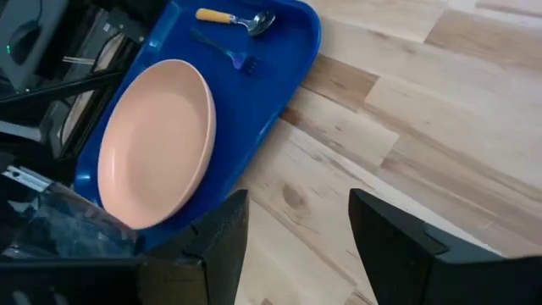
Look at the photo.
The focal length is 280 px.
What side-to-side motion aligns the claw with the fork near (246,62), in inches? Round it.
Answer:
left by 2 in
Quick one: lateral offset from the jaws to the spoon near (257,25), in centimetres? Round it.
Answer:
left by 4 cm
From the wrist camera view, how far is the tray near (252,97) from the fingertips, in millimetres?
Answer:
approx. 271 mm
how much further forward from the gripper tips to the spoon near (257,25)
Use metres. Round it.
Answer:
approx. 0.32 m
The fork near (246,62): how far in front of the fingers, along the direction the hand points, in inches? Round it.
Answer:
approx. 12 in
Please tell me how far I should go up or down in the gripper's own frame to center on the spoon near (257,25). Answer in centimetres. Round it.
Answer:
up by 9 cm
